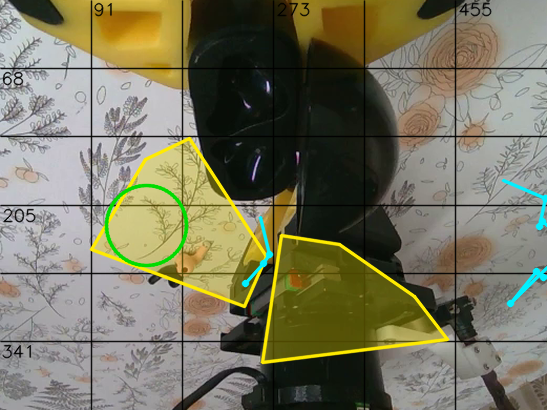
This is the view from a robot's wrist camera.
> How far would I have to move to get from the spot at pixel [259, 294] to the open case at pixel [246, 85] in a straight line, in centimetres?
14.0 cm
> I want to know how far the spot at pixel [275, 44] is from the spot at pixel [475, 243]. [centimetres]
31.4 cm
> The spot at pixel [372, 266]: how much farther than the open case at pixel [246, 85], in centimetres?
10.1 cm
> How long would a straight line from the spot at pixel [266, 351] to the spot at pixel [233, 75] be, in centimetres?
14.6 cm
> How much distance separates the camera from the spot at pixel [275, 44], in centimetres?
6.6 cm
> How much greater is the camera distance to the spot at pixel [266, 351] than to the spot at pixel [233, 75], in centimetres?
11.4 cm
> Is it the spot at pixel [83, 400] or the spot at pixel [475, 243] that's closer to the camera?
The spot at pixel [475, 243]
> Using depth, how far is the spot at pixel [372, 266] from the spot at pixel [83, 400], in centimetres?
44.1 cm
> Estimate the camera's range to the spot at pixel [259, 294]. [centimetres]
19.9 cm
